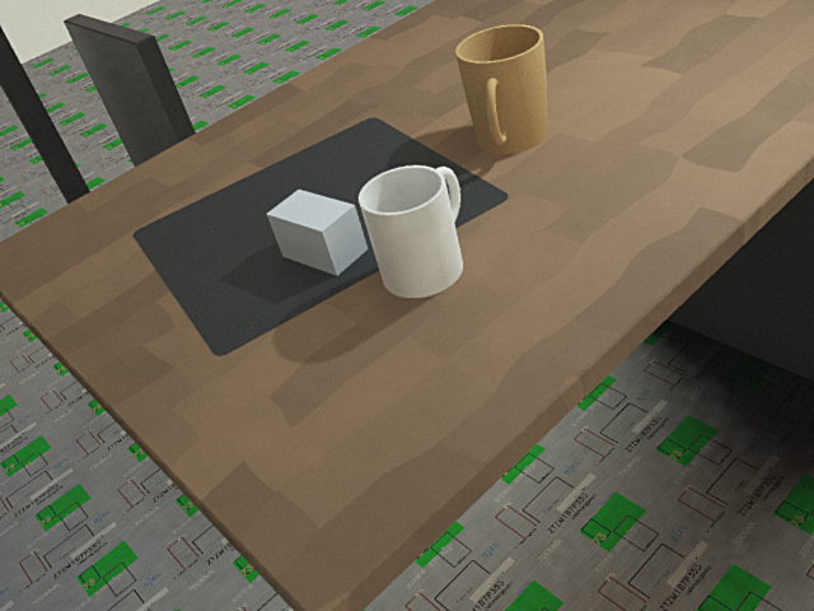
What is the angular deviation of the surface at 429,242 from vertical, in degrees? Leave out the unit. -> 0
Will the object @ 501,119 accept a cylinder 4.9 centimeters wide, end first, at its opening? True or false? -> True
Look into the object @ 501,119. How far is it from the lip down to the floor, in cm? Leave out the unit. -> 10.8
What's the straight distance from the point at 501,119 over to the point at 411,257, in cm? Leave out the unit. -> 24.7
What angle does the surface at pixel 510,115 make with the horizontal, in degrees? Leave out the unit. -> 86
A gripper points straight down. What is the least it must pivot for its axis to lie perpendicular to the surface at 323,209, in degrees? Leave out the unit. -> 0
